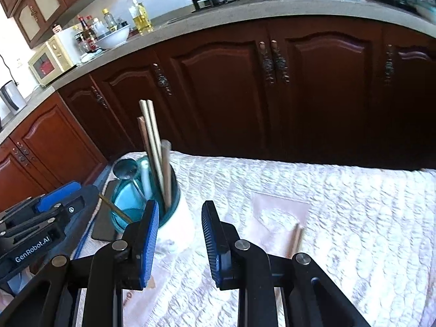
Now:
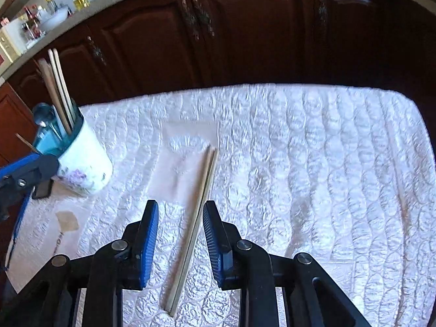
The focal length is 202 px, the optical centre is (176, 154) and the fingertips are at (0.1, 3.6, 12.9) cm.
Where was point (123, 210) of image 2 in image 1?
[209, 277]
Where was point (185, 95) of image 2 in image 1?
[280, 168]
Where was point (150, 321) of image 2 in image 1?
out of view
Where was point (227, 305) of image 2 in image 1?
out of view
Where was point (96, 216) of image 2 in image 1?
[177, 278]
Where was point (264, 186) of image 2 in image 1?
[338, 266]
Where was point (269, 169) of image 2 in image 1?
[344, 251]
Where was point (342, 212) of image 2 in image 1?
[389, 290]
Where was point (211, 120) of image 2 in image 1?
[303, 199]
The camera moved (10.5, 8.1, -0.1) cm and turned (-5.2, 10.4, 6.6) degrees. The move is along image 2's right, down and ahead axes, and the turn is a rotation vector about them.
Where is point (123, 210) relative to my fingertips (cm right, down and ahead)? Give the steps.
In image 1: (209, 277)
Lens distortion: too large to triangulate
Depth ~ 30.3 cm
Right of the camera ~ -8.4 cm
Down from the camera ~ 8.7 cm
Offset = (right, down, depth) - fingertips = (-8.4, 8.7, 30.3) - (0.1, 3.6, 12.9) = (-8.5, 5.1, 17.4) cm
Between the fingers? no
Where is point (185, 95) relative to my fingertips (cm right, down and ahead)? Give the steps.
In image 1: (280, 168)
Lens distortion: too large to triangulate
Depth ~ 34.4 cm
Right of the camera ~ 1.6 cm
Down from the camera ~ -10.5 cm
Offset = (right, down, depth) - fingertips = (1.6, -10.5, 34.4) - (0.1, 3.6, 12.9) = (1.5, -14.1, 21.5) cm
Between the fingers? no
